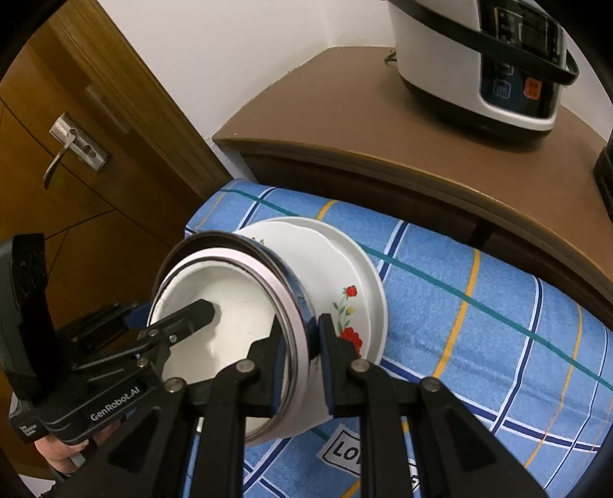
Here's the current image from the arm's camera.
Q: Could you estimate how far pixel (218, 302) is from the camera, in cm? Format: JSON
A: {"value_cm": 15.1}
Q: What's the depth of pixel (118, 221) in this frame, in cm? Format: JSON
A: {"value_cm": 38.8}
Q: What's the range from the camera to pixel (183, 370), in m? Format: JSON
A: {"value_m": 0.136}
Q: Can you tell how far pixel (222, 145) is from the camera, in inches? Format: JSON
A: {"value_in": 12.1}
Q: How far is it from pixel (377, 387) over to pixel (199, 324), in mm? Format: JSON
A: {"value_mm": 121}
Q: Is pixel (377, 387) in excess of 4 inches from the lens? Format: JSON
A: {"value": false}
